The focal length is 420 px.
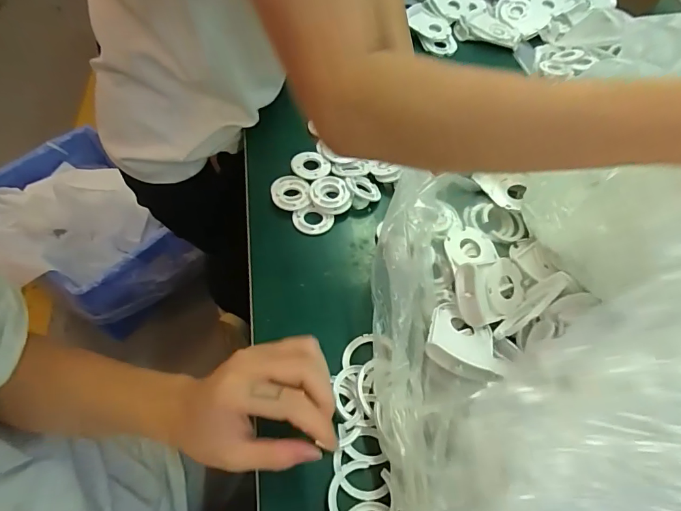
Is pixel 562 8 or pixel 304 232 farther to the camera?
pixel 562 8

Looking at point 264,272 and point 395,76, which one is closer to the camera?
point 395,76

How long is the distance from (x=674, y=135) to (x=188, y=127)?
0.47m

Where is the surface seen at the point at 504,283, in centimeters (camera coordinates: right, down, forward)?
(16.1, 2.8, 41.5)

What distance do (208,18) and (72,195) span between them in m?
1.00

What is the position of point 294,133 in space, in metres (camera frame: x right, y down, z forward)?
(-0.057, -0.153, 0.531)

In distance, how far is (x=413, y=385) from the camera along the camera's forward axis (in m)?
0.34

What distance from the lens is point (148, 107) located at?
518 millimetres

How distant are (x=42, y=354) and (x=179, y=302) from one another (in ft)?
3.19

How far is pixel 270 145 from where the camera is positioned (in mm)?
515

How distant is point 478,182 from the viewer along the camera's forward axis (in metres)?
0.52

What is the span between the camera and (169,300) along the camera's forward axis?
1.29 metres

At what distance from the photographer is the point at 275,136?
52.2cm

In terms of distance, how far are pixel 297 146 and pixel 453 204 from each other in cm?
20.1

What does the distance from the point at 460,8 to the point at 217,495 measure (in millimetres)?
852

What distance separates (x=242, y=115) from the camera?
504 millimetres

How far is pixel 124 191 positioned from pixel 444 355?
1.14 m

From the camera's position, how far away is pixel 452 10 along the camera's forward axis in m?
0.76

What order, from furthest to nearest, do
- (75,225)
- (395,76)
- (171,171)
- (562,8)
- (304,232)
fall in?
(75,225) → (562,8) → (171,171) → (304,232) → (395,76)

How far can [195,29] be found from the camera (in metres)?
0.39

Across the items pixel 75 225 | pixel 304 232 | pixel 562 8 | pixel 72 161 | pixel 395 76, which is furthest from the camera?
pixel 72 161

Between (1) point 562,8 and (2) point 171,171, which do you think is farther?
(1) point 562,8

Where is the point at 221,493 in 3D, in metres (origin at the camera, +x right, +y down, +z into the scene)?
(-0.140, 0.281, 0.499)
